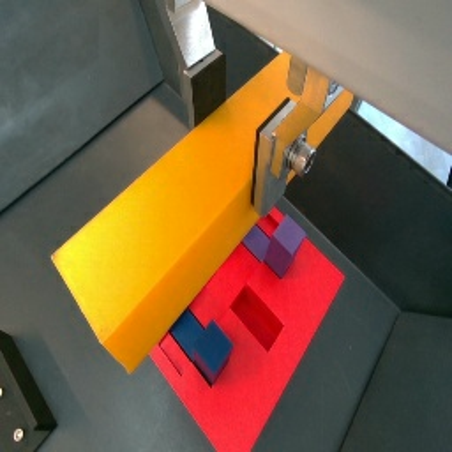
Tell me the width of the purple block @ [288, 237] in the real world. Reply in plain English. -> Something like 0.032 m.
